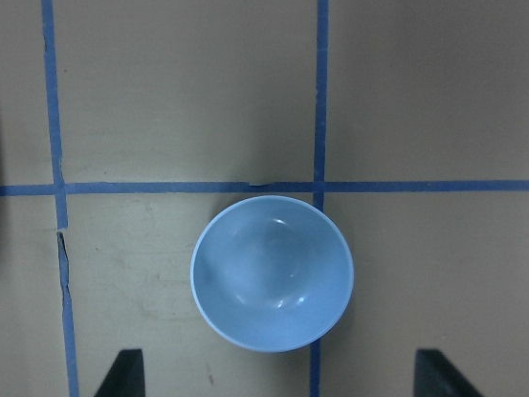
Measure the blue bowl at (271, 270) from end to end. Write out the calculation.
Actual span ~ 13.8 cm
Edges: (190, 274), (352, 274)
Apparent span = 352 - 190 = 162 px
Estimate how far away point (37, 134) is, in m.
0.412
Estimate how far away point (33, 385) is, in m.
0.457
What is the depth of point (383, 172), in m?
0.415
